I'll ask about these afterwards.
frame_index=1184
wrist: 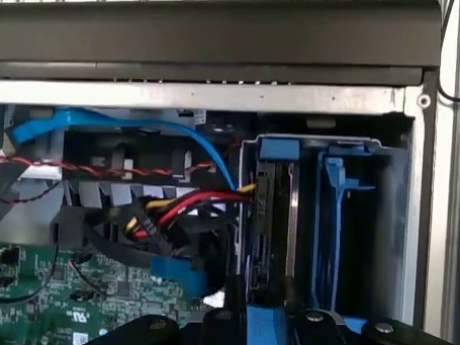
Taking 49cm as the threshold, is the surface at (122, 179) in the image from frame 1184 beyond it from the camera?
no
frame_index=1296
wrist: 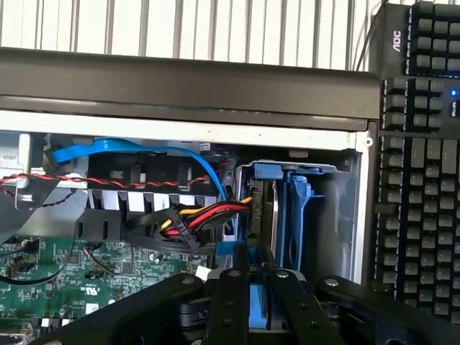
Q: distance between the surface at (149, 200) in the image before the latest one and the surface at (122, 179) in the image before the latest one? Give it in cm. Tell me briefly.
Straight line: 10.0cm.
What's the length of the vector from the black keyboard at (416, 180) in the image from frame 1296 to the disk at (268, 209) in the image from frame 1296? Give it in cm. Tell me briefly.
approx 21.3cm
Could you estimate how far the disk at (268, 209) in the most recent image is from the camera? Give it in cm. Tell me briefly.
17.8cm or so.
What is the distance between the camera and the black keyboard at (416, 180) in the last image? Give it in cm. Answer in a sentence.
I'd estimate 29.9cm.
